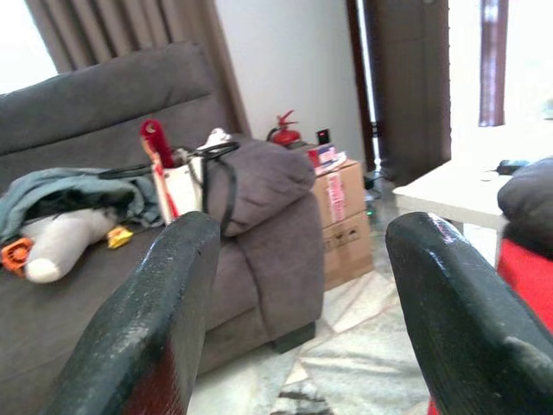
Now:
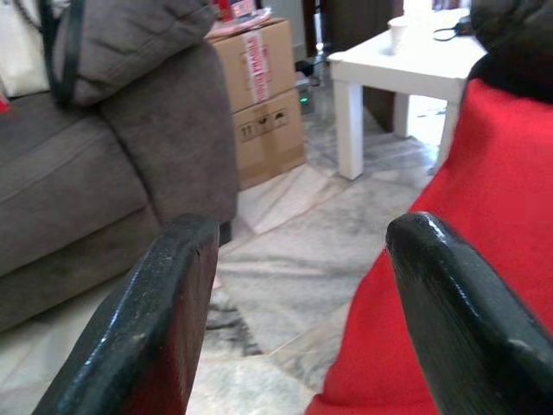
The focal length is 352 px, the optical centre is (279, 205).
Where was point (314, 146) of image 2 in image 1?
[379, 254]
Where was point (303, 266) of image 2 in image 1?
[380, 364]
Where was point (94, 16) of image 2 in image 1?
[243, 182]
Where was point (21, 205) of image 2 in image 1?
hidden
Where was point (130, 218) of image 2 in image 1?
[244, 316]
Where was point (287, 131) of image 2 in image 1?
[358, 244]
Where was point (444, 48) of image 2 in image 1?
[489, 187]
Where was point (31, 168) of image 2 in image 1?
hidden
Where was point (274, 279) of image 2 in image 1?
[355, 374]
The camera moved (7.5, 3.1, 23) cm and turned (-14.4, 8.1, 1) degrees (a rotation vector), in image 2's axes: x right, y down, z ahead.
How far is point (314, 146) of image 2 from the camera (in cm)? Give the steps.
Match in image 1: (379, 254)
Lens distortion: small
Corrected for the turn = (379, 254) rotated by (14.4, -8.1, -1) degrees = (327, 164)
Parallax in y = 164 − 146 = 18 px
Pixels from centre = 164 − 205 = -41 px
Depth = (focal length × move down − pixels from centre × move ahead) / parallax = (352 × 3.1 − (-41) × 23) / 18 = (1091.2 − (-943)) / 18 = 2034.2 / 18 = 113.0 cm
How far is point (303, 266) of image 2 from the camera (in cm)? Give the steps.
Match in image 1: (380, 364)
Lens distortion: small
Corrected for the turn = (380, 364) rotated by (14.4, -8.1, -1) degrees = (324, 262)
Parallax in x = 324 − 303 = 21 px
Pixels from centre = 324 − 279 = 45 px
Depth = (focal length × move right − pixels from centre × move ahead) / parallax = (352 × 7.5 − 45 × 23) / 21 = (2640 − 1035) / 21 = 1605 / 21 = 76.4 cm
